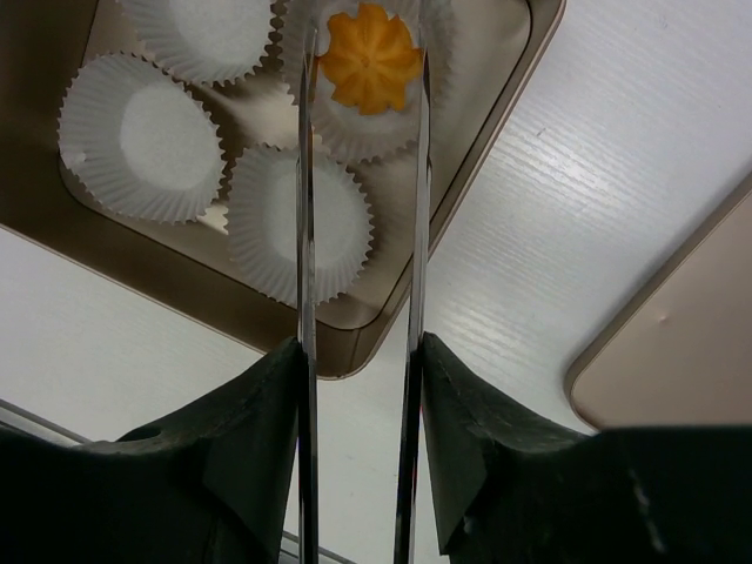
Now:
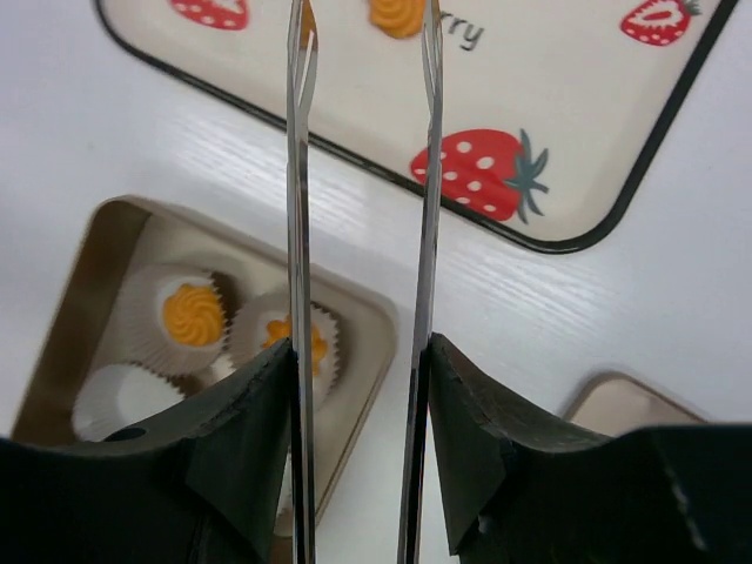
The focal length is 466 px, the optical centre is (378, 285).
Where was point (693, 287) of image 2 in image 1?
out of view
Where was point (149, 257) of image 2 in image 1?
out of view
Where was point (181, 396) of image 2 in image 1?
[213, 114]
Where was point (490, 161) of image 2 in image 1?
out of view
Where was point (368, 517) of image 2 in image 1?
[453, 308]
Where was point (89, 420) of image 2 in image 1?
[82, 155]
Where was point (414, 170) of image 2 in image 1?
out of view
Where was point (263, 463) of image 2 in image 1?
on the gripper
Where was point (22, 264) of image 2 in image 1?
out of view
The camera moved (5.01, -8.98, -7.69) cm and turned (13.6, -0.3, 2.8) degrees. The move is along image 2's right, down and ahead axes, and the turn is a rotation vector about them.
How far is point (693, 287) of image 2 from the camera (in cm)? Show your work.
Match in image 1: out of view, so can't triangulate
Depth: about 29.0 cm
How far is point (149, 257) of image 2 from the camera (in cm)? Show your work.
Match in image 1: out of view, so can't triangulate
Depth: about 30.5 cm
